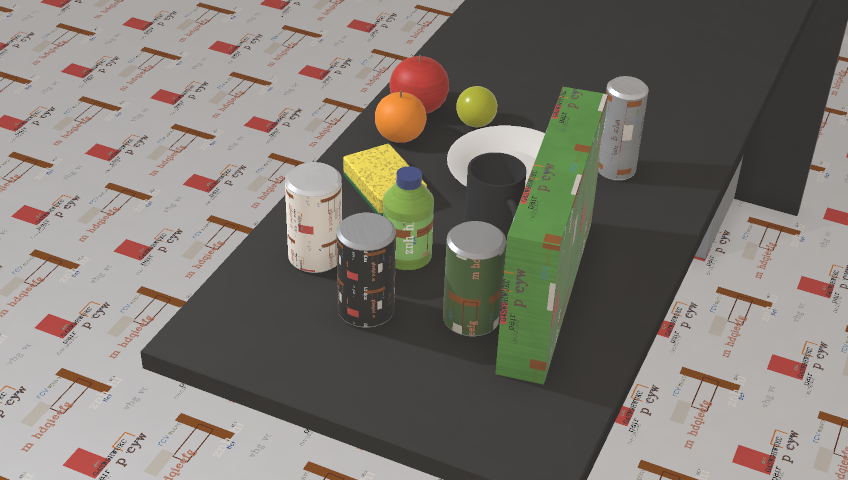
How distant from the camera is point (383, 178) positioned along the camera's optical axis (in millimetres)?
1707

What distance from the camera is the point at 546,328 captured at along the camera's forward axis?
141.5cm

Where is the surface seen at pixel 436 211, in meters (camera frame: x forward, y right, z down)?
(1.706, 0.016, -0.036)

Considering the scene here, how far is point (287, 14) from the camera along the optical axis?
388.8 cm

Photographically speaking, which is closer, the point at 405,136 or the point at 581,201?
the point at 581,201

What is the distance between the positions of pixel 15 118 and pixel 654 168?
2138 millimetres

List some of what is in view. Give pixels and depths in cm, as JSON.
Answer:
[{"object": "mug", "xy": [494, 198], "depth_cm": 157.0}]

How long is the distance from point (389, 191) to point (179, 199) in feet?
5.556

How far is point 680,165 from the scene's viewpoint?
1800 millimetres

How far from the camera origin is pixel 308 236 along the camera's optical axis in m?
1.564

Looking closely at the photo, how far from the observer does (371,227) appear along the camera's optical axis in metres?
1.479

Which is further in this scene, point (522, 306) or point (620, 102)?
point (620, 102)

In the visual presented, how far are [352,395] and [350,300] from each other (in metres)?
0.117

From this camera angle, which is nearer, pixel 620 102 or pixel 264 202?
pixel 620 102

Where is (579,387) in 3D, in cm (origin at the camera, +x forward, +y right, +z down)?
(146.5, 17.1, 16.2)

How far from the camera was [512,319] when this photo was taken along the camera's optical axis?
4.660 feet

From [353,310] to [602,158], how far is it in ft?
1.444

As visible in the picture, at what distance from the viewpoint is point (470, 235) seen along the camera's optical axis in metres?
1.473
